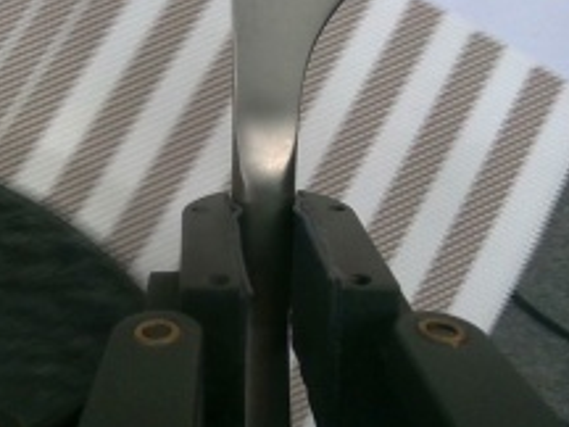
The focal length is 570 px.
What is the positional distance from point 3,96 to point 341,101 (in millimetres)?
106

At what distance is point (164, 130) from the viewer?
176 millimetres

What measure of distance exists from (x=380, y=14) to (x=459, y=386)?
0.503ft

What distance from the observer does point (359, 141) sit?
0.186 meters

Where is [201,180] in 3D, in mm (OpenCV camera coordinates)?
(-26, -10, 177)

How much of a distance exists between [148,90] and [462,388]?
5.53 inches

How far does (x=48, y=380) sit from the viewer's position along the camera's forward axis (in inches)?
5.85

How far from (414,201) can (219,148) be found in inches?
2.50

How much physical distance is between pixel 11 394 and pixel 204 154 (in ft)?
0.291

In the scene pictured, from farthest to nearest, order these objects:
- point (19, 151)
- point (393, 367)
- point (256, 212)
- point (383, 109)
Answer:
point (383, 109), point (19, 151), point (256, 212), point (393, 367)

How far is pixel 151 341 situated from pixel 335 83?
136 millimetres

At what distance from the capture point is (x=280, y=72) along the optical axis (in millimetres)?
94

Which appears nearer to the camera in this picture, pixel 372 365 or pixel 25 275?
pixel 372 365

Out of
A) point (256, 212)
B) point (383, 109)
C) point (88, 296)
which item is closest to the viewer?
point (256, 212)

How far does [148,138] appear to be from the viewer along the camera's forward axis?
0.574 ft

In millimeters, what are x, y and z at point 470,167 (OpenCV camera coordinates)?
(58, -15, 192)

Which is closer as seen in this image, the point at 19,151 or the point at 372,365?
the point at 372,365

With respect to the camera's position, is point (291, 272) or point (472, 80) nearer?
point (291, 272)

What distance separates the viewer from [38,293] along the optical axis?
0.482 feet

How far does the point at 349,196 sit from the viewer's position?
0.603 ft

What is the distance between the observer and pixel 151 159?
174 millimetres

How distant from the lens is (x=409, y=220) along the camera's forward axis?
0.186m

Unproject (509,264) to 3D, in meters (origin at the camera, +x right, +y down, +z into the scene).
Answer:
(0.070, 0.016, 0.191)
